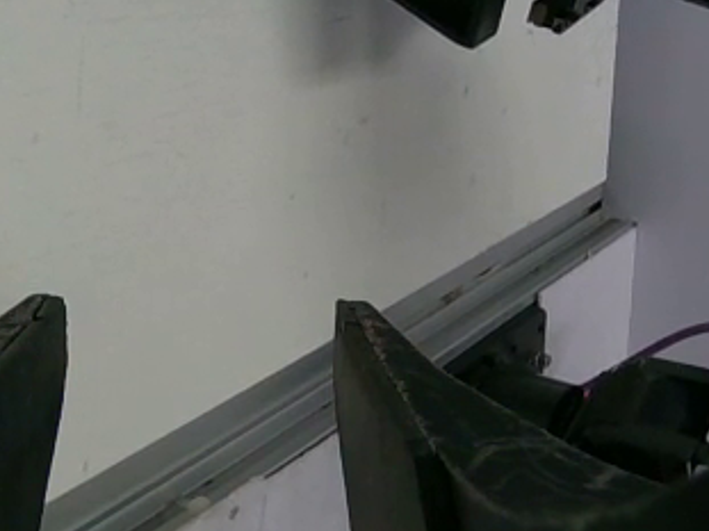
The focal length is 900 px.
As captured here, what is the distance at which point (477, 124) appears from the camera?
0.53 meters

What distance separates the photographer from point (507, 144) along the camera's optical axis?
1.875ft

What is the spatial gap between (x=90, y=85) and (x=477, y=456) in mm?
247

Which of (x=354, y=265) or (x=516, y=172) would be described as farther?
(x=516, y=172)

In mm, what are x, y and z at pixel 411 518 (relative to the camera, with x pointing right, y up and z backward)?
(5, -23, -85)

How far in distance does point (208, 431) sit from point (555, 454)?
0.32m

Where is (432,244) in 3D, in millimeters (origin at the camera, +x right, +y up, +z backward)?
(42, 12, -518)

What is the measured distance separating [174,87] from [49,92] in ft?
0.19

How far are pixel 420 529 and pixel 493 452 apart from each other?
0.01 meters

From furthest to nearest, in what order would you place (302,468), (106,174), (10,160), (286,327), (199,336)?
(302,468) → (286,327) → (199,336) → (106,174) → (10,160)

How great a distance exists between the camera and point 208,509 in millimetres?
390

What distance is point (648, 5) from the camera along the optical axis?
0.73 m

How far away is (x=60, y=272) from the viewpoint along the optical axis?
302 mm

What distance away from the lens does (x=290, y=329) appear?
16.57 inches

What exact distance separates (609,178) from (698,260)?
9.6 cm

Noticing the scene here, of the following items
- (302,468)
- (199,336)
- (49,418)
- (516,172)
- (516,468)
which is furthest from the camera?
(516,172)

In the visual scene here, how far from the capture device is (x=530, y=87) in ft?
1.91

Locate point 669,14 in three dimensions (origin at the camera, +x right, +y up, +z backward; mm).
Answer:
(242, 195, -722)

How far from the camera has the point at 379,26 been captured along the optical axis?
0.43 metres

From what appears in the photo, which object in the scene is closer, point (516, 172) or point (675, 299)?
point (516, 172)

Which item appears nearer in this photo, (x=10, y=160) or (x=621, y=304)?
(x=10, y=160)

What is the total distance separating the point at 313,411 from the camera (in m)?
0.46

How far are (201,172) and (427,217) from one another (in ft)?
0.61
